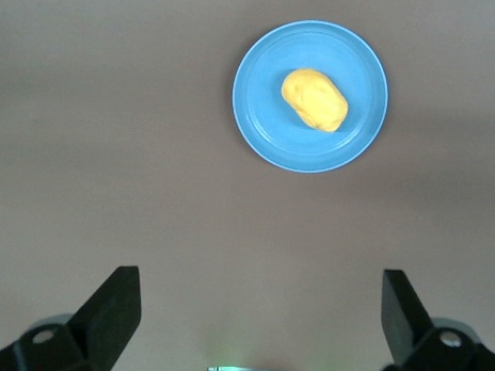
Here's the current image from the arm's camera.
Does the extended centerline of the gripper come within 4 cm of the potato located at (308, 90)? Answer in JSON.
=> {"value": false}
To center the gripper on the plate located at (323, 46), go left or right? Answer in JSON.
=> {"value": "right"}
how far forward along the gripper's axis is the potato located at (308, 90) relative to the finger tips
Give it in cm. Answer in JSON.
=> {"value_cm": 34.5}
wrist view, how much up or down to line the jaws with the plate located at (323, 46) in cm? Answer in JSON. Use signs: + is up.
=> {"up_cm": 12.1}
